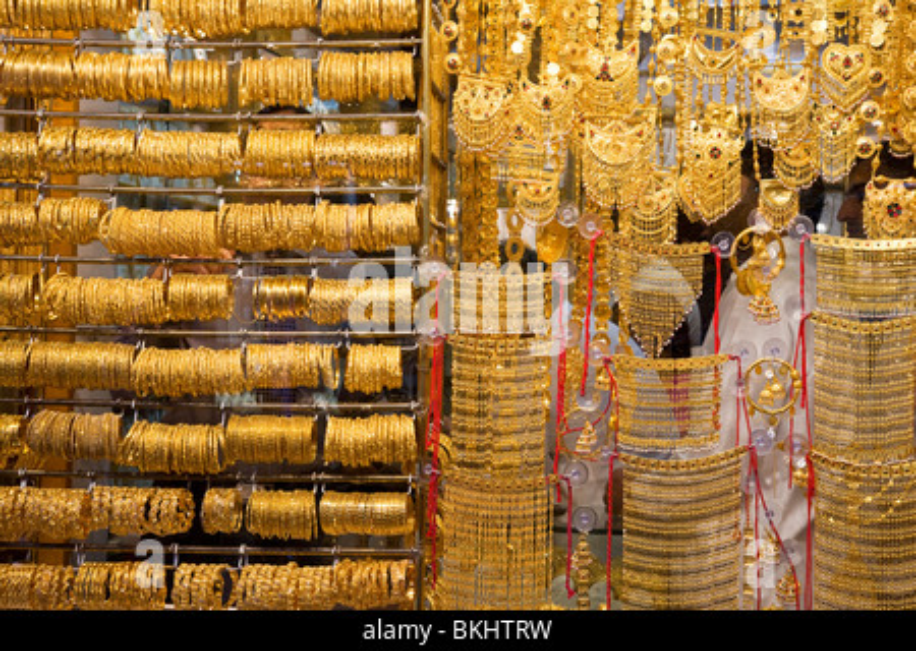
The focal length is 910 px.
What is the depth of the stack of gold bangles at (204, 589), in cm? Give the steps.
Opposite edges: (172, 586), (235, 586)
Real span ~ 18.3 cm
Span in pixels = 235 - 172 = 63 px
Distance from the camera = focal length * real span / span in pixels = 910 * 18.3 / 63 = 264.3 cm
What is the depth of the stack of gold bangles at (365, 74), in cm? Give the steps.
Opposite edges: (316, 77), (415, 76)
Real span ~ 28.0 cm
Span in pixels = sqrt((415 - 316)**2 + (77 - 76)**2) = 99 px
Distance from the camera = focal length * real span / span in pixels = 910 * 28.0 / 99 = 257.4 cm
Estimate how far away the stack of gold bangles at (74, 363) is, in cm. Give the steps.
Opposite edges: (27, 362), (131, 366)
Real span ~ 30.3 cm
Span in pixels = sqrt((131 - 27)**2 + (366 - 362)**2) = 104 px
Distance from the camera = focal length * real span / span in pixels = 910 * 30.3 / 104 = 265.1 cm
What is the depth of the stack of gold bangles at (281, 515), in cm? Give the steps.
Opposite edges: (245, 515), (316, 515)
Real span ~ 20.6 cm
Span in pixels = 316 - 245 = 71 px
Distance from the camera = focal length * real span / span in pixels = 910 * 20.6 / 71 = 264.0 cm
